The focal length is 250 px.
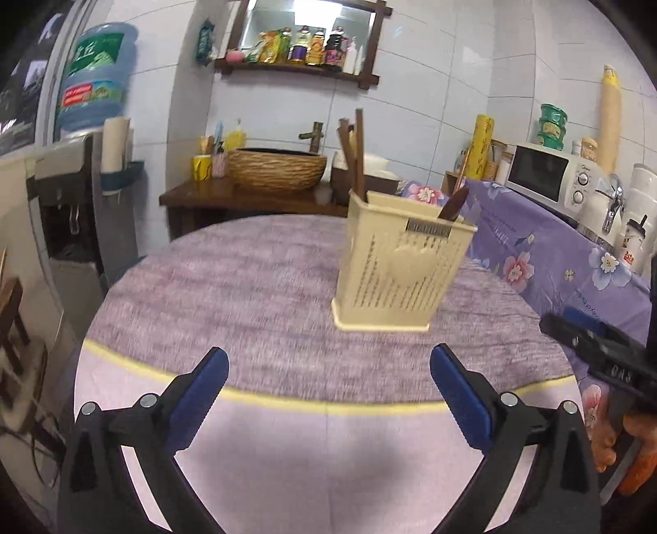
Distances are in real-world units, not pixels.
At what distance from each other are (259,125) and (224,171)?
11.30 inches

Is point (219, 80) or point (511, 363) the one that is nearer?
point (511, 363)

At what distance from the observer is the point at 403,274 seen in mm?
264

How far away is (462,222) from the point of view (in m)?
0.251

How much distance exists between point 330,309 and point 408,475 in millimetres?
225

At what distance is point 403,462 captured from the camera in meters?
0.162

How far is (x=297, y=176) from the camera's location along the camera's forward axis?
2.559ft

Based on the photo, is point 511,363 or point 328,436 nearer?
point 328,436

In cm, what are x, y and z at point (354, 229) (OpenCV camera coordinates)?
(2.5, -4.7, 24.8)

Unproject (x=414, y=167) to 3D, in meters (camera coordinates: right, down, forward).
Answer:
(0.454, -0.575, 1.196)

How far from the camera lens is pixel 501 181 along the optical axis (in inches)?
36.01

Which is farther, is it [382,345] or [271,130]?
[271,130]

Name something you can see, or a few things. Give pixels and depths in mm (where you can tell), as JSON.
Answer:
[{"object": "microwave", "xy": [546, 176]}, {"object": "woven basin", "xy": [277, 168], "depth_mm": 735}, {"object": "cream plastic utensil holder", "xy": [400, 267], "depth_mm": 259}, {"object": "water dispenser", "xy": [78, 197]}]

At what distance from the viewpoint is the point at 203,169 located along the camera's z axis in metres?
0.905

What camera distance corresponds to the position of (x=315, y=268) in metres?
0.415

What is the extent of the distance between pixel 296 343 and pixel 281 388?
63 millimetres

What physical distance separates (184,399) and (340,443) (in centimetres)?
15.6

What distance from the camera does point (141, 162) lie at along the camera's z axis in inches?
24.34
